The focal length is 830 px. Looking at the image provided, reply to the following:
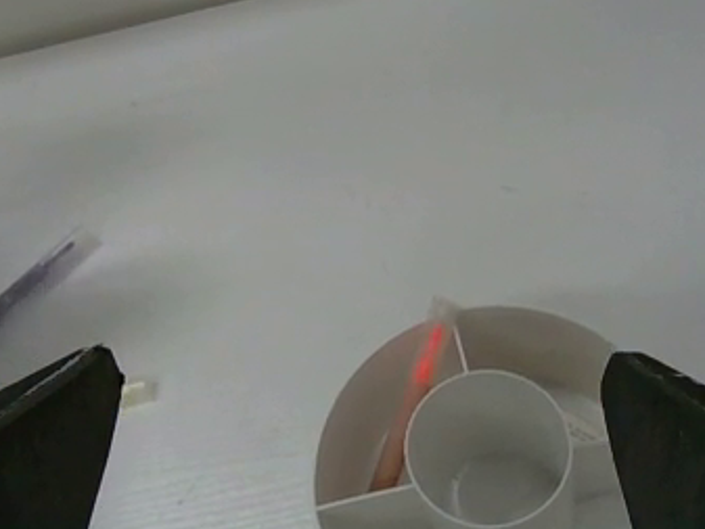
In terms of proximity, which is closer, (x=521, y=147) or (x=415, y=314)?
(x=415, y=314)

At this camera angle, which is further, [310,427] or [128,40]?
[128,40]

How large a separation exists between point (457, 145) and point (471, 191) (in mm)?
40

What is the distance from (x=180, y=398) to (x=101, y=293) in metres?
0.10

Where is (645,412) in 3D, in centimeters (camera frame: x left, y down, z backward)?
(-4.5, 2.3, -12.6)

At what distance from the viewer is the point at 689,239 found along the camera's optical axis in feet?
1.52

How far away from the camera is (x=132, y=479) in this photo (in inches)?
18.11

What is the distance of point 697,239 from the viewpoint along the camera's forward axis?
1.515 feet

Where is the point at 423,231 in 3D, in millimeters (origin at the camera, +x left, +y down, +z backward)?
(-44, -21, -507)

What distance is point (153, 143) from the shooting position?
0.60 meters

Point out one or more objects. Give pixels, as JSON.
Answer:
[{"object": "red pen", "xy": [415, 385]}]

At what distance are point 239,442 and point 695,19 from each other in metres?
0.41

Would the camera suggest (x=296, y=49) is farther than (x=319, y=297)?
Yes

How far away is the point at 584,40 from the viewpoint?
56.1cm

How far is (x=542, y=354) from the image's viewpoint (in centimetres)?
38.7

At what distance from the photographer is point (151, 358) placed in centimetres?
50.0

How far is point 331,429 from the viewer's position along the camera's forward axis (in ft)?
1.16

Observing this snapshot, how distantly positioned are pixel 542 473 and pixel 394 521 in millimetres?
80
